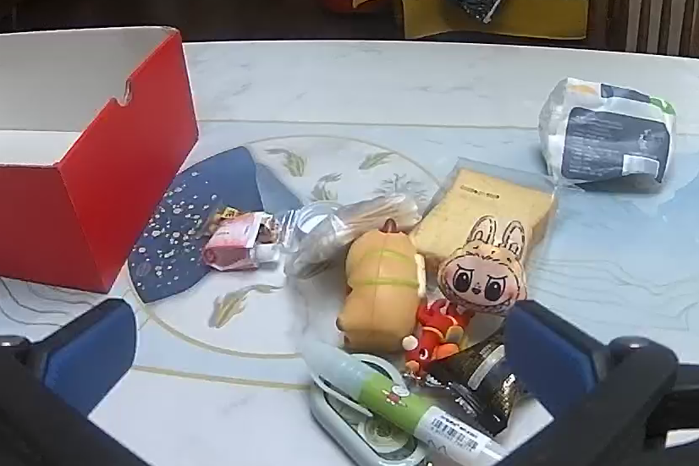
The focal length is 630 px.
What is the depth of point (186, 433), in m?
0.323
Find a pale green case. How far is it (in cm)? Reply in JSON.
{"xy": [381, 428], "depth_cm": 30.4}
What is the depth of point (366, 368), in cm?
31.6
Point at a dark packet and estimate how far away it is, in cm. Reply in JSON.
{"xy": [487, 377], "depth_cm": 31.0}
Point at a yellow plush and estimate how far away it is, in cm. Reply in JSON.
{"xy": [381, 280], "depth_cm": 35.1}
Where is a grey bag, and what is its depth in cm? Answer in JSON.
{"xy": [609, 132], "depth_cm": 46.8}
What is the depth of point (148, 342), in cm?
37.9
